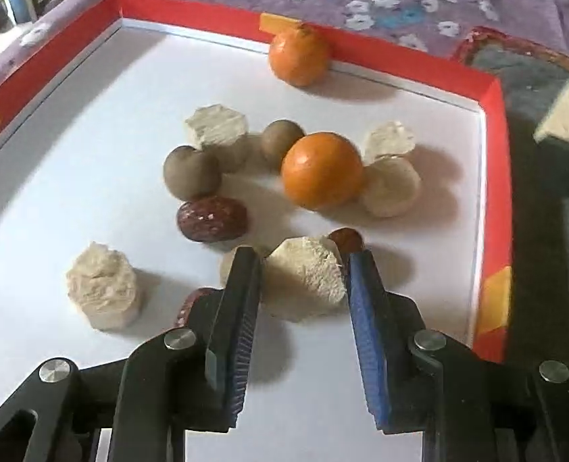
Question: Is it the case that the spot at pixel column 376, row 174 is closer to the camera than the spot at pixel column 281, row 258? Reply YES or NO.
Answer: NO

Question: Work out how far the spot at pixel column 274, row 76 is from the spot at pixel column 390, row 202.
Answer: 11.0 cm

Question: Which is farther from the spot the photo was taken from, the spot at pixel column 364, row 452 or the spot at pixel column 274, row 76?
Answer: the spot at pixel column 274, row 76

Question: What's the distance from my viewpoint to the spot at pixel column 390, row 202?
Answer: 17.4 cm

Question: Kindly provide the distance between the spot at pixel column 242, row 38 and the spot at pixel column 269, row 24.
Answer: 2.2 cm

